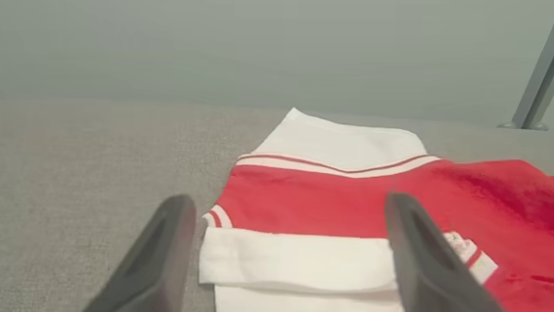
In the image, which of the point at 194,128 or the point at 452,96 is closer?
the point at 194,128

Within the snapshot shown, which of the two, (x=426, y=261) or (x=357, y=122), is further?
(x=357, y=122)

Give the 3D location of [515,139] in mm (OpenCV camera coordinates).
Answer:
(233, -16, 457)

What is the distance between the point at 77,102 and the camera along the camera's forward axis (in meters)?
0.41

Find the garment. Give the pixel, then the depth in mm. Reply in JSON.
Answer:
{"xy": [552, 308], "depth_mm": 236}

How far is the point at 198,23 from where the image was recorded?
0.68m

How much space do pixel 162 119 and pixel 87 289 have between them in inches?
7.57

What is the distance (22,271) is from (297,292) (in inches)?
5.33

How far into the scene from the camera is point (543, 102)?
0.82 meters

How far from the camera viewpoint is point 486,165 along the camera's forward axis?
32.9cm

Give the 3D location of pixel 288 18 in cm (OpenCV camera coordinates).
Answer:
(1.8, -19.6, 69.3)

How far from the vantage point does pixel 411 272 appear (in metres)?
0.09

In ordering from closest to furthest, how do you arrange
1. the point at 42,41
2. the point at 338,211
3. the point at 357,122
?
1. the point at 338,211
2. the point at 357,122
3. the point at 42,41

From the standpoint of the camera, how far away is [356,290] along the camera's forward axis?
0.754ft

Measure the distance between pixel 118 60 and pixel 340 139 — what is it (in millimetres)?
417

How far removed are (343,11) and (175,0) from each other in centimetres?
23.5

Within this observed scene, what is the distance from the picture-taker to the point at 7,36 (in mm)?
654

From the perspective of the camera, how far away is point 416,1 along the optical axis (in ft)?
2.32
